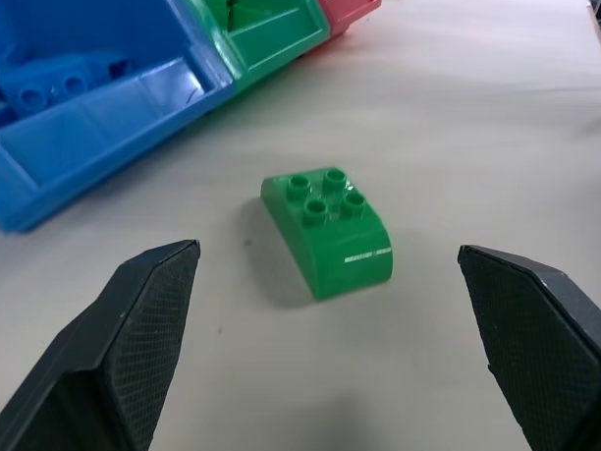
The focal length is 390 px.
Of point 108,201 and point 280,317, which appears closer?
point 280,317

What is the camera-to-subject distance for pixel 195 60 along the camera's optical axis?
171 millimetres

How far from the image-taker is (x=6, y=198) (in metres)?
0.110

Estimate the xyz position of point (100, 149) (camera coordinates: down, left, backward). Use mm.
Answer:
(-26, 69, -135)

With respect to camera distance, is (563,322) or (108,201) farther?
(108,201)

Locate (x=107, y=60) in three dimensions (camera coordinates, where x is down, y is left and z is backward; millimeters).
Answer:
(-78, 91, -183)

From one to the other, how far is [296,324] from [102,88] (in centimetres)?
11.0

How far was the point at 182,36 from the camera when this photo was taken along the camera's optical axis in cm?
17.1

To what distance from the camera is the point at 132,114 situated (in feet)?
0.481

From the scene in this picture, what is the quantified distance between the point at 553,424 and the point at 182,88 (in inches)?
6.53

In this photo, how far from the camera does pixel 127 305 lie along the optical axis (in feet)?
0.214

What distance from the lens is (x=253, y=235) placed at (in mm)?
153

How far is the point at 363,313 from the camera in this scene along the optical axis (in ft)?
0.423

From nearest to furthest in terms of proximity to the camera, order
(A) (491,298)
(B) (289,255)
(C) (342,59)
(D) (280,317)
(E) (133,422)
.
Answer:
(E) (133,422)
(A) (491,298)
(D) (280,317)
(B) (289,255)
(C) (342,59)

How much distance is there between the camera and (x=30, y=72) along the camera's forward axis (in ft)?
0.453

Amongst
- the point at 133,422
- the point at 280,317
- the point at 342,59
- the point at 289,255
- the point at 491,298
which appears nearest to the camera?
the point at 133,422

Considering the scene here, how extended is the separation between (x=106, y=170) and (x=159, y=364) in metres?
0.089

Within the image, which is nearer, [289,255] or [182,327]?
[182,327]

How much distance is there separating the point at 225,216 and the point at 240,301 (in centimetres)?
4.4

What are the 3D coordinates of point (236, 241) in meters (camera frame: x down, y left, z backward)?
(0.006, 0.025, -0.150)

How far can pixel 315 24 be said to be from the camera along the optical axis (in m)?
0.254

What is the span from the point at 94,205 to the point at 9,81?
0.051 m

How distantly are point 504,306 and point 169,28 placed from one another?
0.563 ft
